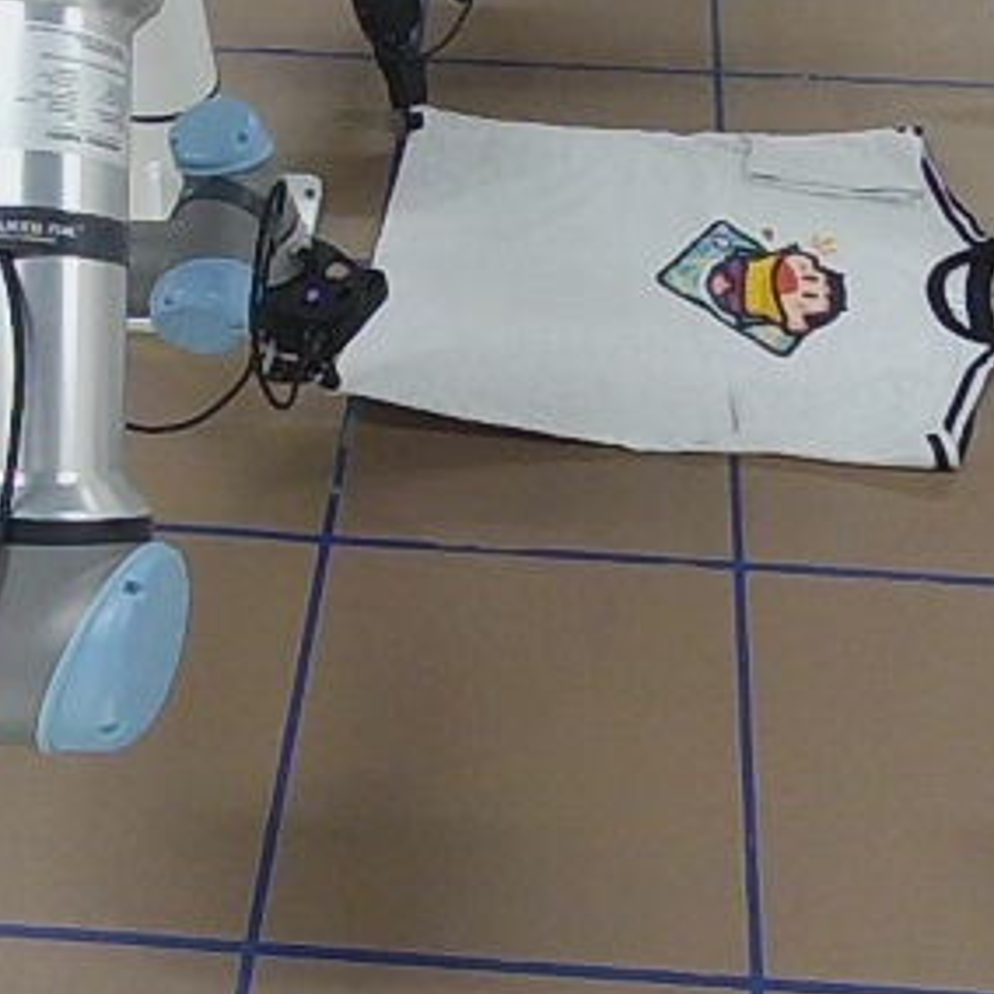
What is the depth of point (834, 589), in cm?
122.4
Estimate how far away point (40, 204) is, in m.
0.65
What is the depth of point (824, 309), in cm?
144.5
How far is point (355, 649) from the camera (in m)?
1.19
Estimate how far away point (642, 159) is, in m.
1.58
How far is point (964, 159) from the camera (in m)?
1.60
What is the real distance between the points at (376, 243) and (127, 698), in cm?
94.2
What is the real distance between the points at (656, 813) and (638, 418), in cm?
44.7
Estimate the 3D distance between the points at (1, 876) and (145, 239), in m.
0.53
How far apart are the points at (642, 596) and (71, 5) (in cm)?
73.3
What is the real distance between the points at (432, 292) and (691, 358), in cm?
29.8
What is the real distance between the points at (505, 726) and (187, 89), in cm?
69.4
